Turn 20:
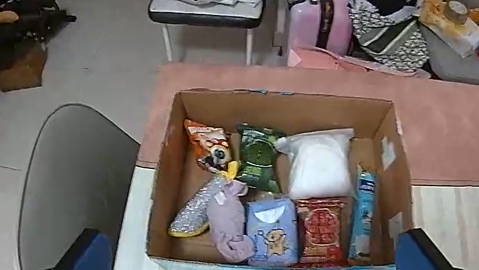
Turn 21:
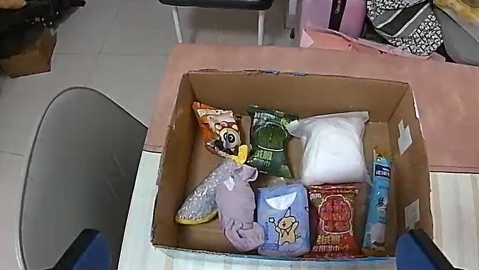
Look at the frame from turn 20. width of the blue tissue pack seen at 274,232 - 7.3 cm
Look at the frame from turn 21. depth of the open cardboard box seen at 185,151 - 52.4 cm
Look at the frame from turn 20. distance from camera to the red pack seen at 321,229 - 48.1 cm
